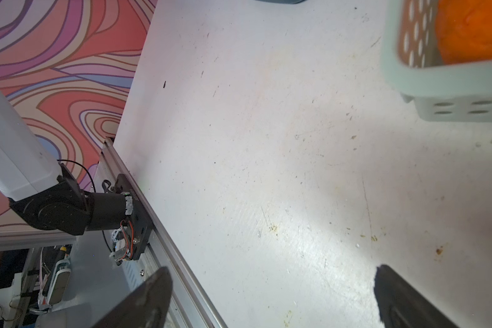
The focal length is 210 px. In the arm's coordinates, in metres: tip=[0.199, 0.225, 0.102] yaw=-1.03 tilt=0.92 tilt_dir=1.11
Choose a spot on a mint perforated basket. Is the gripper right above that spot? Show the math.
Mint perforated basket: at (443, 97)
Spot straight below the gripper: (343, 253)
Error right in the picture ≈ 0.071 m
Error up in the picture ≈ 0.065 m
Picture right, in the arm's axes = (cos(yaw), sin(yaw)) = (cos(-1.03), sin(-1.03)) = (0.515, -0.857)
Picture up, in the arm's axes = (-sin(yaw), cos(yaw)) = (0.857, 0.515)
Move = error right × picture right + error up × picture up = 0.071 × (0.515, -0.857) + 0.065 × (0.857, 0.515) = (0.092, -0.027) m
New position = tip + move = (0.199, 0.225) + (0.092, -0.027) = (0.291, 0.198) m
Distance to move = √(0.092² + (-0.027)²) = 0.096 m
Lined up (within 0.02 m)? 0.096 ≥ 0.02, so no
